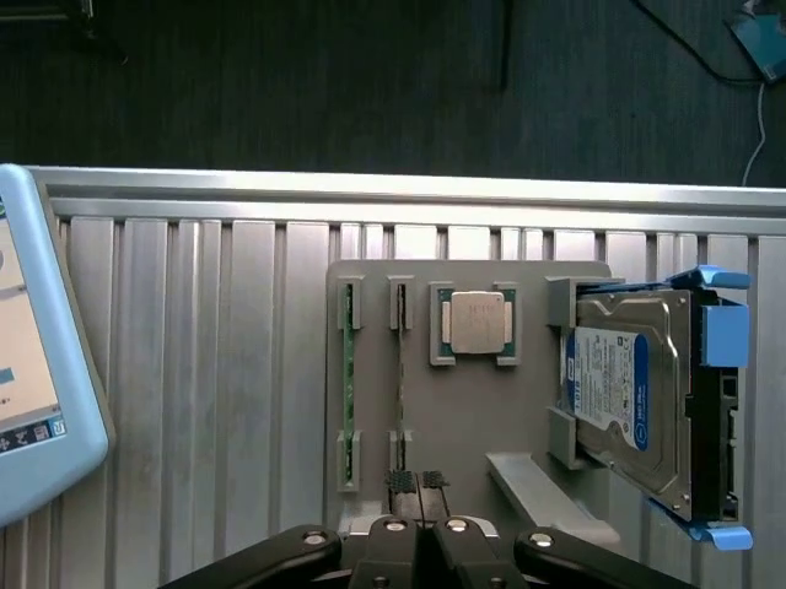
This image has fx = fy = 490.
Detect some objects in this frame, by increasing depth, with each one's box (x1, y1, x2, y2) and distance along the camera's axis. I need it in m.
1. computer processor chip: [565, 290, 696, 520]; 0.255 m
2. light blue tablet device: [0, 166, 114, 528]; 0.311 m
3. green memory module: [343, 285, 355, 482]; 0.329 m
4. computer processor chip: [448, 291, 510, 353]; 0.338 m

